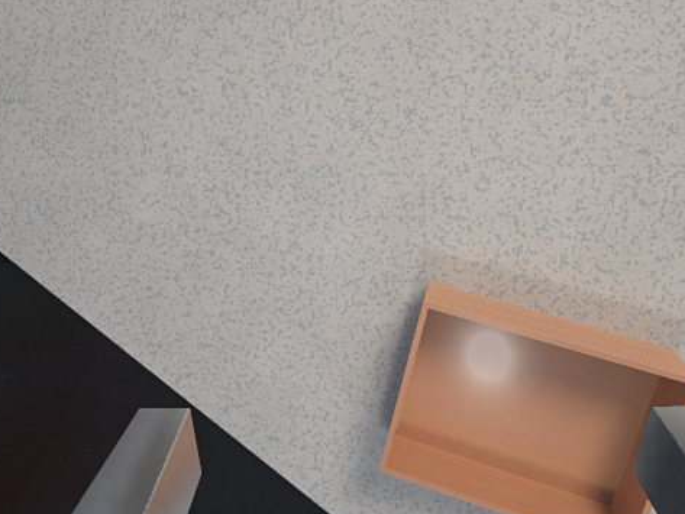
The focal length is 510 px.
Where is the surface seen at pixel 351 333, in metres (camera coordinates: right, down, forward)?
(0.007, 0.056, 0.381)

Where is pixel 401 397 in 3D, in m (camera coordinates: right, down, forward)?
(0.039, 0.090, 0.334)

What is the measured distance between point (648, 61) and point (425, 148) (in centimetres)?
14.4

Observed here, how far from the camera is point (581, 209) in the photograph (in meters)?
0.321

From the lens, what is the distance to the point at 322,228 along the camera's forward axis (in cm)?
36.9

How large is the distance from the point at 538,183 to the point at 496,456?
19.7 cm

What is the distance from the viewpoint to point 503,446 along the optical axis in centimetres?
36.7

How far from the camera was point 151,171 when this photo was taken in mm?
394

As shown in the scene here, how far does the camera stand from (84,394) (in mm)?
1666

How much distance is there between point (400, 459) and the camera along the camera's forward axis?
1.182 ft

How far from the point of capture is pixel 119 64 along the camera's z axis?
381 mm

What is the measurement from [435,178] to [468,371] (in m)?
0.137

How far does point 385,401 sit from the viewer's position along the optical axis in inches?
15.21
